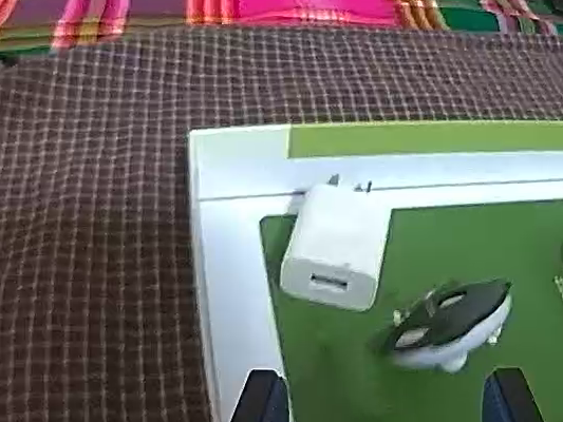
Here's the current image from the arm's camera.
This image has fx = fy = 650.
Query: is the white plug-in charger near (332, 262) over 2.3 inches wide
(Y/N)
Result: N
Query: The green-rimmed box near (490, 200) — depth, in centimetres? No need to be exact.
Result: 28 centimetres
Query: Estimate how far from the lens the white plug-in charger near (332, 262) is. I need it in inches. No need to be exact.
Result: 8 inches
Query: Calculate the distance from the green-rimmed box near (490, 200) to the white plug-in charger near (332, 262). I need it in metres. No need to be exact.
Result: 0.09 metres
